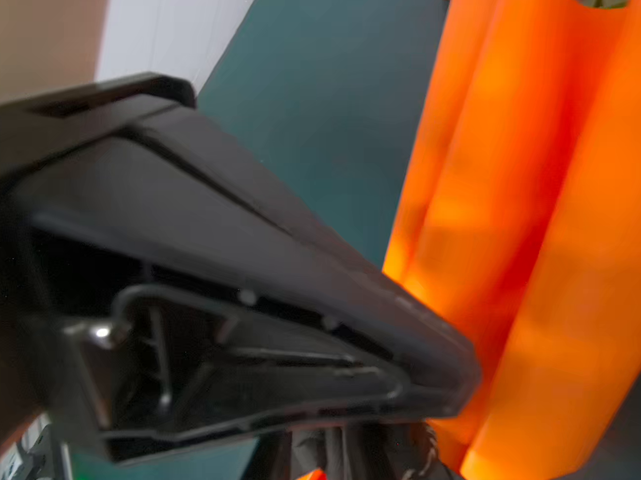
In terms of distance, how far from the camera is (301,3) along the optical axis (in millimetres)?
516

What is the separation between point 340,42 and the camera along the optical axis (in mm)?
404

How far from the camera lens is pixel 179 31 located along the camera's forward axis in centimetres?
57.2

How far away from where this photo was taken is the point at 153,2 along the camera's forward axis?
1.751 feet

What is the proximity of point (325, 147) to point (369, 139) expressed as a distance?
51 mm

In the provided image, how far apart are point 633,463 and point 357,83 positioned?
335 mm

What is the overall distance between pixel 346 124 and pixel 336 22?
183 millimetres

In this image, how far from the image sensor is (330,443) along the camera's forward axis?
8.1 cm

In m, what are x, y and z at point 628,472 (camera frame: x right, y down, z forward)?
(0.133, 0.095, 0.150)

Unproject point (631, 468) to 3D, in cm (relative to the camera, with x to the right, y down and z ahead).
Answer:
(13.4, 9.3, 15.0)

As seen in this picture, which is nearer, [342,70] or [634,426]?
[634,426]

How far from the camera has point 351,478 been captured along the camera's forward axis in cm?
6.9

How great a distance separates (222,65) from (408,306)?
654 millimetres

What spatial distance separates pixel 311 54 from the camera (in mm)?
431

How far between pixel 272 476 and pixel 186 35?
686 millimetres

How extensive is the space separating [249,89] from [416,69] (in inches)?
11.06

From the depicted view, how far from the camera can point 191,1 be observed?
567 millimetres

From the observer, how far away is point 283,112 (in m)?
0.414

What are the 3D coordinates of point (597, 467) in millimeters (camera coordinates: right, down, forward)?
(124, 96, 155)
